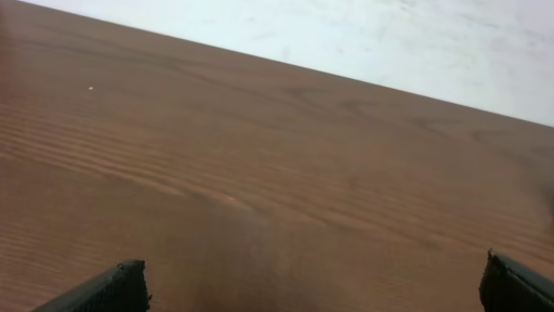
The camera's distance to pixel <88, 180> comes out to thirty-three centimetres.
The distance from the camera to pixel <477, 309> is twenty-eight centimetres.
Measured from the camera, pixel <148, 12> is fifty-nine centimetres away.
